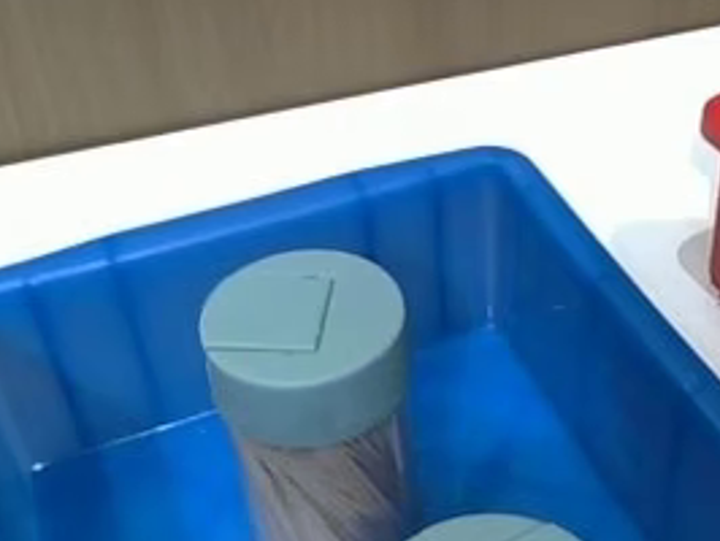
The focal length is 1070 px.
(1) The surface at x=529, y=463 is how far from the camera? [centimeters]
Solution: 32.2
(2) How far do you reckon the surface at x=529, y=463 is from the surface at x=109, y=474? [centimeters]
Solution: 12.6
(3) what's the real distance the surface at x=193, y=198 to the surface at x=345, y=163
[centimeters]
Solution: 6.6
